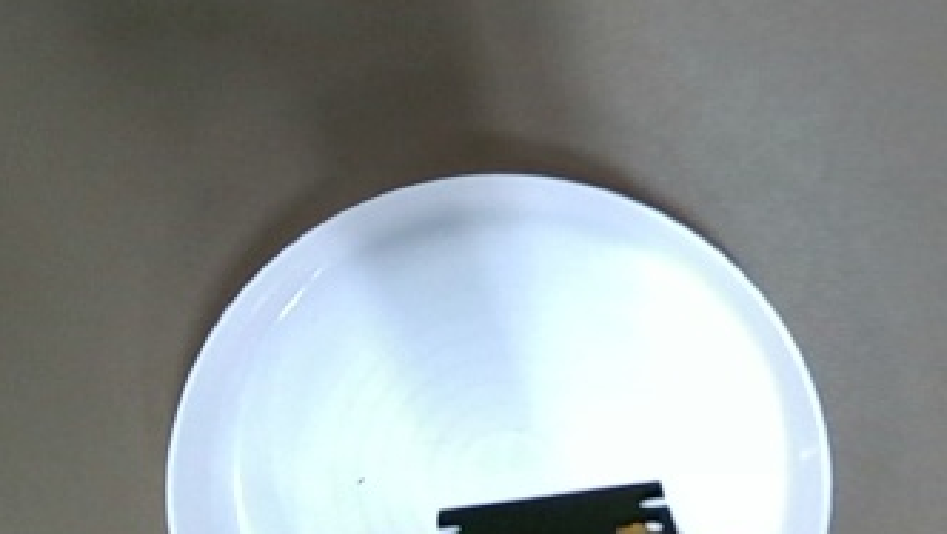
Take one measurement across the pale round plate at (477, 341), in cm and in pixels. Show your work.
True size ≈ 17.9 cm
Opposite edges: (172, 438), (815, 394)
Size in the image = √((815 − 172)² + (438 − 394)²) = 645 px
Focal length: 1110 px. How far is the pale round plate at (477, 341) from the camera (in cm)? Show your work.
Depth = focal length × true size / size in the image = 1110 × 17.9 / 645 = 30.8 cm
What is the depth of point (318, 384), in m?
0.313
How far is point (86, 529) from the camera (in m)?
0.319
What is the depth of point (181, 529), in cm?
30.6
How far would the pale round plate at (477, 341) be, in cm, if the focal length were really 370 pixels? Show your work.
Depth = focal length × true size / size in the image = 370 × 17.9 / 645 = 10.3 cm
